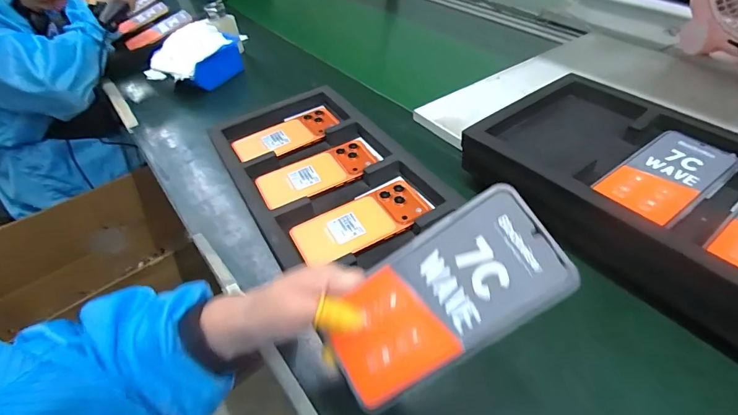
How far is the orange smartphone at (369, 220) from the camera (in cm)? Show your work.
Edge pixels: (298, 253), (421, 195)
Real span across the line of sight ≈ 16.5 cm
Span in pixels = √((421 - 298)² + (253 - 195)²) = 136 px
Focal length ≈ 410 px
Depth = focal length × real span / span in pixels = 410 × 16.5 / 136 = 49.7 cm
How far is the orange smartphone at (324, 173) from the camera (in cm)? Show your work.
Edge pixels: (261, 196), (372, 153)
Real span across the line of sight ≈ 16.6 cm
Span in pixels = √((372 - 261)² + (196 - 153)²) = 119 px
Depth = focal length × real span / span in pixels = 410 × 16.6 / 119 = 57.2 cm
